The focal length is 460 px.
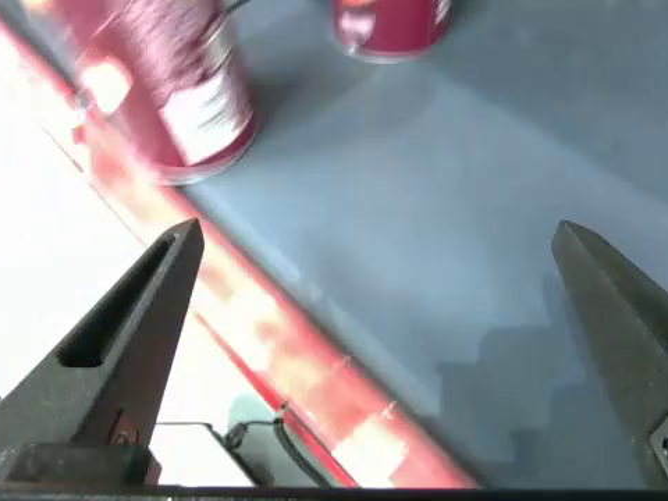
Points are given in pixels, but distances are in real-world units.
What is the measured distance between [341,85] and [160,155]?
0.103 metres

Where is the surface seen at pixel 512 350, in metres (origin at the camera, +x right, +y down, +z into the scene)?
(0.066, 0.037, 0.169)

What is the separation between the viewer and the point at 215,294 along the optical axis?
195 millimetres

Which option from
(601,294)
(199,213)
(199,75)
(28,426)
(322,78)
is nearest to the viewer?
(28,426)

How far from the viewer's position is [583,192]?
0.666 ft

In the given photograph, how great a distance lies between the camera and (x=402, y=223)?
19.9cm

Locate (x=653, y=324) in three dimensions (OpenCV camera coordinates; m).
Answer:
(0.061, 0.014, 0.087)

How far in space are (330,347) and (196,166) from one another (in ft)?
0.332

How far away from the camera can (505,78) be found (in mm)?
241

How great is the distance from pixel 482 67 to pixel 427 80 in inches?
1.22

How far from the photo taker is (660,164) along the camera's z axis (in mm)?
208

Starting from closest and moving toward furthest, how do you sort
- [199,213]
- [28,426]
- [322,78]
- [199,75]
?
[28,426] → [199,75] → [199,213] → [322,78]

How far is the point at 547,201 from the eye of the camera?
202mm

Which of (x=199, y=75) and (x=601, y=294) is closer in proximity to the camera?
(x=601, y=294)

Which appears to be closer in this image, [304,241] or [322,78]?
[304,241]

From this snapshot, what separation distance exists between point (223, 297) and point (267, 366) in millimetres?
36

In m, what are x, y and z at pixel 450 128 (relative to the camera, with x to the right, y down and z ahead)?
(0.057, -0.060, 0.225)

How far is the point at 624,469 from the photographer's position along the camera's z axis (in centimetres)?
14.8

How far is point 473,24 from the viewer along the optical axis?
0.265 m

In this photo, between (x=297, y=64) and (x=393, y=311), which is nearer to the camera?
(x=393, y=311)

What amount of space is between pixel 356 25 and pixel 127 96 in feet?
0.431

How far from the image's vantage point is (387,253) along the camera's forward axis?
192mm

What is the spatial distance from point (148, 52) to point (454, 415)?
6.32 inches
